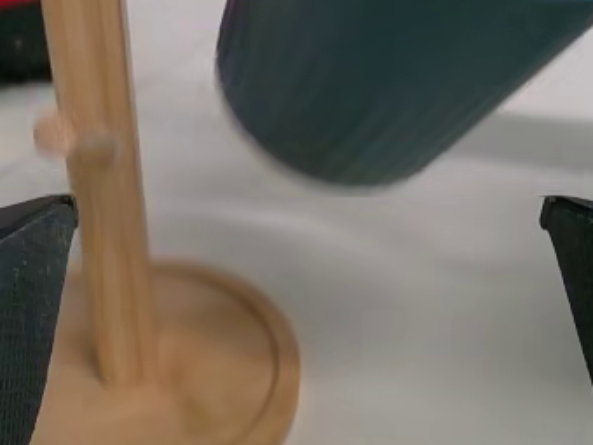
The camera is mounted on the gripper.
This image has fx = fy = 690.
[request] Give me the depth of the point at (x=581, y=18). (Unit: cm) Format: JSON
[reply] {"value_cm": 13.0}
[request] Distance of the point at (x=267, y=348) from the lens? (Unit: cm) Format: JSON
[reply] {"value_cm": 27.2}
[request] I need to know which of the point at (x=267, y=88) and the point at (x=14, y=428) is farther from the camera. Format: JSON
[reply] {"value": "point at (x=267, y=88)"}
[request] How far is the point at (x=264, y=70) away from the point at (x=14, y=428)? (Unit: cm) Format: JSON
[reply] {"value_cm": 11.6}
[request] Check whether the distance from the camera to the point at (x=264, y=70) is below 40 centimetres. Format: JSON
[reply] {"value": true}
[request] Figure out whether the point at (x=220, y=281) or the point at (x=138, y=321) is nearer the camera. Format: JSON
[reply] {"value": "point at (x=138, y=321)"}
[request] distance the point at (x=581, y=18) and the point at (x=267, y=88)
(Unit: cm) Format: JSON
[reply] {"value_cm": 7.6}
